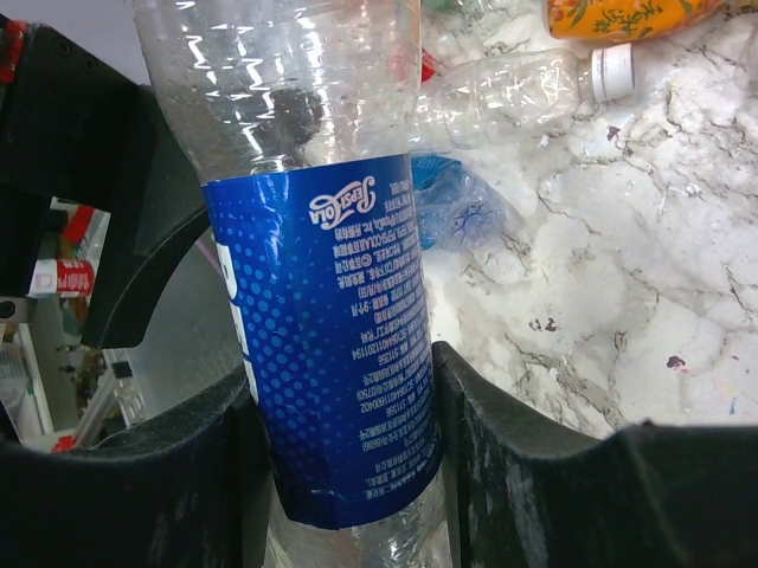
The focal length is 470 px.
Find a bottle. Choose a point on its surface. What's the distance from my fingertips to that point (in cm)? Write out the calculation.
Where the fingertips would meet: at (364, 348), depth ≈ 14.9 cm
Bottle: at (488, 101), depth ≈ 32.0 cm
Forward = object depth − fingertip depth = 32.0 − 14.9 = 17.1 cm
Right of the fingertips ≈ 7.9 cm
Down from the fingertips ≈ -14.9 cm
Total distance = √(forward² + right² + down²) = √(17.1² + 7.9² + (-14.9)²) = 24.0 cm
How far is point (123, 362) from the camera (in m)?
0.800
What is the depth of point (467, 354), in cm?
37.6
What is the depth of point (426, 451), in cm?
10.4
